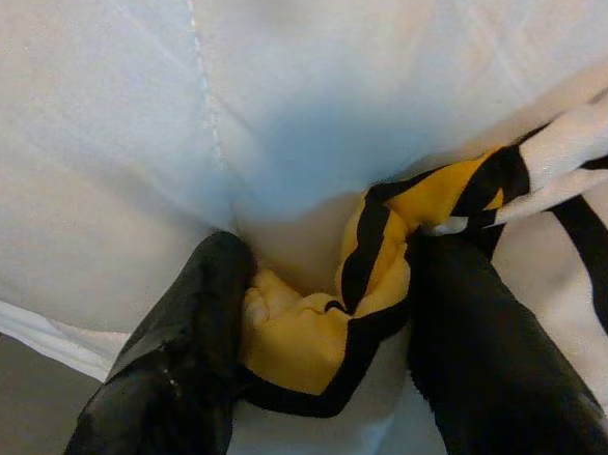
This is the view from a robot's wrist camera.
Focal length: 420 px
How far away from the viewer does the point at (97, 62) sit, in inches? Number only.
Answer:
3.0
What distance separates the point at (97, 62) from the point at (204, 46), in inches? Number only.
Answer:
0.8
Estimate how far from the lens the point at (334, 64) is. [inches] Number only.
Answer:
3.0
What's the camera's distance to the point at (311, 103), in inches? Number only.
Answer:
3.2
